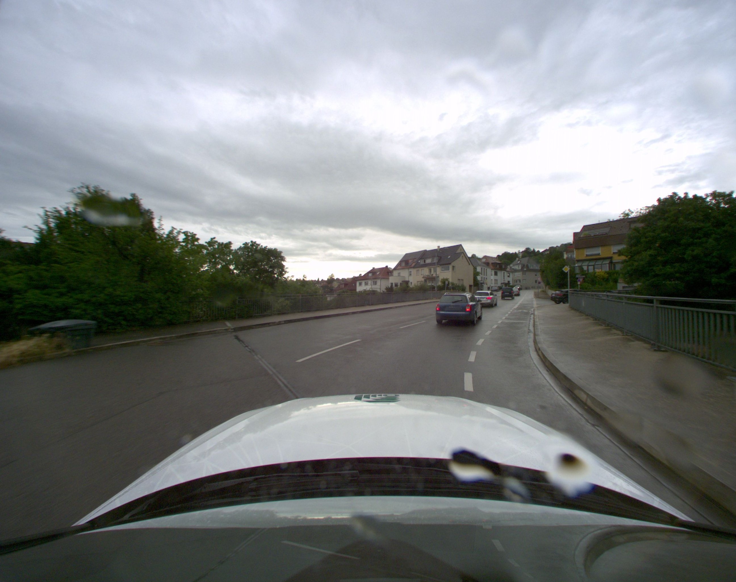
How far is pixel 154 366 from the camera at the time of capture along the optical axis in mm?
5559

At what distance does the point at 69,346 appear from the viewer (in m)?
6.70

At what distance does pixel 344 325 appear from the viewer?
12088 mm

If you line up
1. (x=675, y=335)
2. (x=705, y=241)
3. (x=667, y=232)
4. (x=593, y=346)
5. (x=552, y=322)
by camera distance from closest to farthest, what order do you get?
(x=675, y=335) → (x=593, y=346) → (x=552, y=322) → (x=705, y=241) → (x=667, y=232)

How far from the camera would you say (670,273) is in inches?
756

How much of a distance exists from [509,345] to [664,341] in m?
3.06

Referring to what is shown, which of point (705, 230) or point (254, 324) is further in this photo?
point (705, 230)

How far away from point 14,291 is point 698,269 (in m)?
34.0

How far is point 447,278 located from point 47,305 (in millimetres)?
60146

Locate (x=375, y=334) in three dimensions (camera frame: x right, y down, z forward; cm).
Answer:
(9, 153, 948)

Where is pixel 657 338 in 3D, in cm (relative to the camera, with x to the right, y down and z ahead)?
(647, 110, 626)

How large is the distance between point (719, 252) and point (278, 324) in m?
27.1

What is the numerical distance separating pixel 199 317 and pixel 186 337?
243 inches

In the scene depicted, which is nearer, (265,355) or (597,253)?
(265,355)

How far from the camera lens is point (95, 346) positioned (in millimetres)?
7148

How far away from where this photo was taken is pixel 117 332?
9.68 meters

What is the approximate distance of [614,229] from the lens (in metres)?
42.2

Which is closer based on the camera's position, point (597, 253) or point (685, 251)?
point (685, 251)

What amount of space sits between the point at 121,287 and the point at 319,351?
8533 mm

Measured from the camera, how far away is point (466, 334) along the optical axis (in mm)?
9561

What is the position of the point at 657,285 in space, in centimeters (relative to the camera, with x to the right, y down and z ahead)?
(2296, -33, 2224)

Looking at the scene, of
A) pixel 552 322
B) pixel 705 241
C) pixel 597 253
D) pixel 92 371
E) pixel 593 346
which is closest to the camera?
pixel 92 371

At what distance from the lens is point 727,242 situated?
57.0 ft
